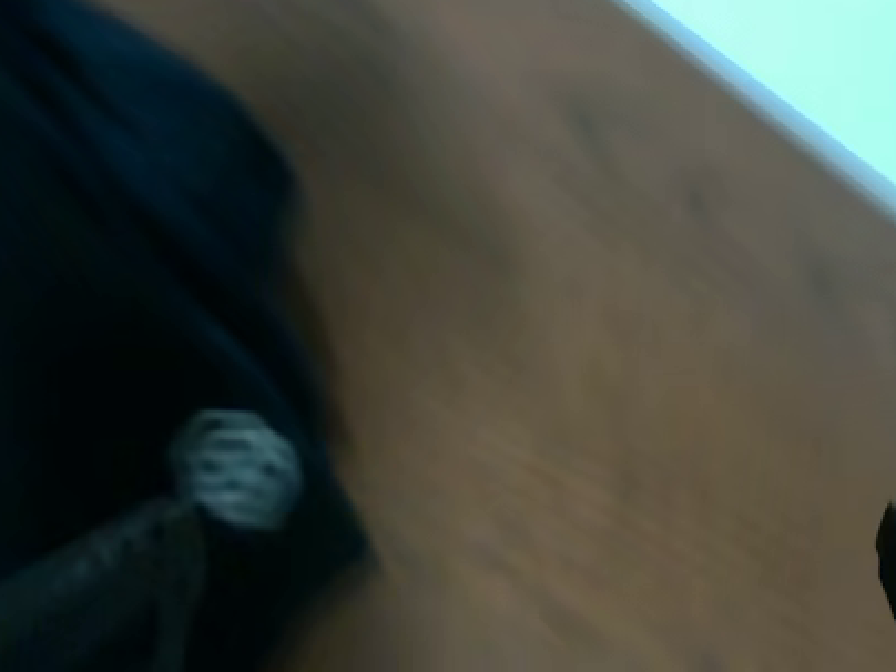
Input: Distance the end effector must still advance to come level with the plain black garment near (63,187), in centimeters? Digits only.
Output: 9.9
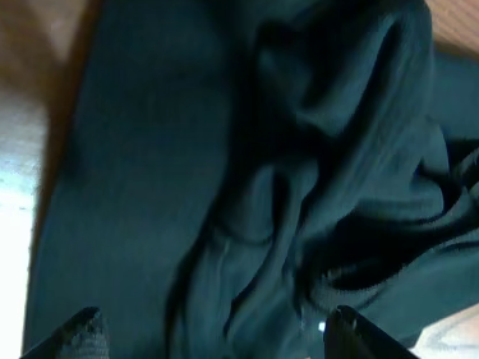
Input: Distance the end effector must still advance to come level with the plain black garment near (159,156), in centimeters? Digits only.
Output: 5.7
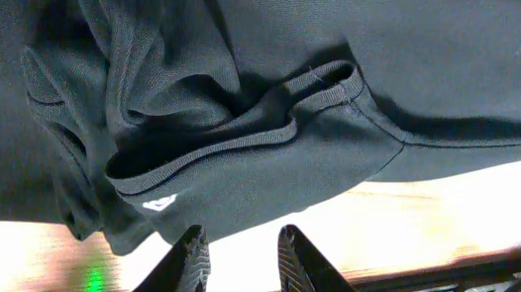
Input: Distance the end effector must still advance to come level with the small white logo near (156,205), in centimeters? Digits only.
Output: 6.7
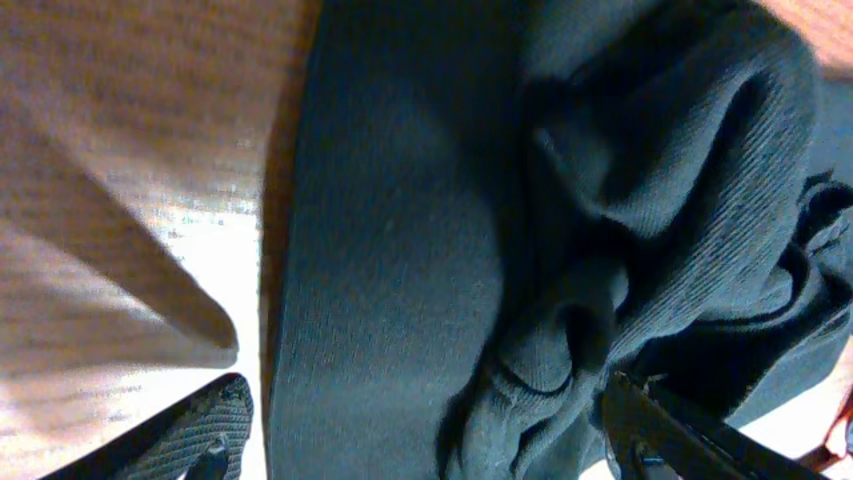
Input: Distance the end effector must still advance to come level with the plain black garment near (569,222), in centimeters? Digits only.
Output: 2.4
